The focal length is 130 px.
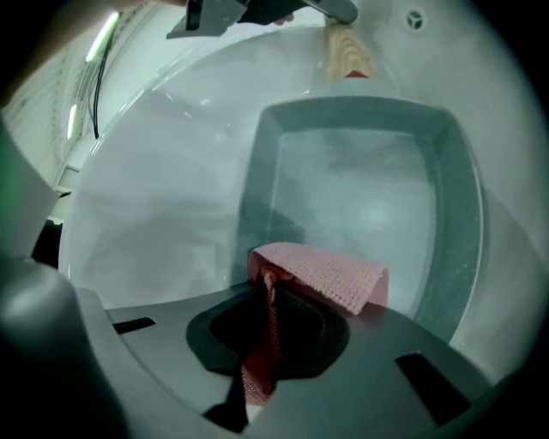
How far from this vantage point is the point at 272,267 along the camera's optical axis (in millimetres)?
104

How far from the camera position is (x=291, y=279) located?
9.8 centimetres

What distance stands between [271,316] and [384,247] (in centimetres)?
10.4

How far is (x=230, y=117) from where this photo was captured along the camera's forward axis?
157mm

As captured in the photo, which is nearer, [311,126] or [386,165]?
[386,165]

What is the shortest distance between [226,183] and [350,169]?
0.462 feet

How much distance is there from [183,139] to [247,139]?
122mm

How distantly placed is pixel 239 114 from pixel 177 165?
0.13 metres

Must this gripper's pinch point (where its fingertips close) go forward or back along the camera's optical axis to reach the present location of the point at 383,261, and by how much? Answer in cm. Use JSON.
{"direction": "back", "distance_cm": 3.2}

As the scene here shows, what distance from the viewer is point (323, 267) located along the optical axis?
0.09 m

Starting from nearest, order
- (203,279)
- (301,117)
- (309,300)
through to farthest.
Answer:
(309,300) → (301,117) → (203,279)

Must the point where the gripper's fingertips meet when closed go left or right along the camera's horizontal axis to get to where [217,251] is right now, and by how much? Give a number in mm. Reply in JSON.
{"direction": "left", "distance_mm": 63}

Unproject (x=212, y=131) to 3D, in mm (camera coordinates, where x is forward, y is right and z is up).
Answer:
(166, -94, 131)

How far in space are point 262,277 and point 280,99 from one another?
213 mm

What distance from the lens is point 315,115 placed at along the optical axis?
87mm

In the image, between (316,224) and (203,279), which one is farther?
(203,279)

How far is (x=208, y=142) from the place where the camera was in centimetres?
17.0

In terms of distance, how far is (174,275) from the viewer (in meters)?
0.16

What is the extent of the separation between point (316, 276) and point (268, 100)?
8.36 inches

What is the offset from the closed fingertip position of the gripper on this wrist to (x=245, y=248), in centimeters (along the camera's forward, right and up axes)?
(0.5, -1.8, 2.5)

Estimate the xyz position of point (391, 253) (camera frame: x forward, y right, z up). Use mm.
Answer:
(73, 86, -27)

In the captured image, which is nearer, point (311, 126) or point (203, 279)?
point (311, 126)

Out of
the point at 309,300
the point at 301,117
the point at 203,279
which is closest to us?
the point at 309,300

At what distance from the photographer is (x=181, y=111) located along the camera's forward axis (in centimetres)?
16.0

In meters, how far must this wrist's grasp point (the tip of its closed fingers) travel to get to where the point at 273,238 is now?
0.04

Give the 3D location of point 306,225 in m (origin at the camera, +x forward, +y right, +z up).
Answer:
(0.103, 0.027, -0.006)

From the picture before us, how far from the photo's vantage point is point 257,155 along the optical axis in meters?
0.10
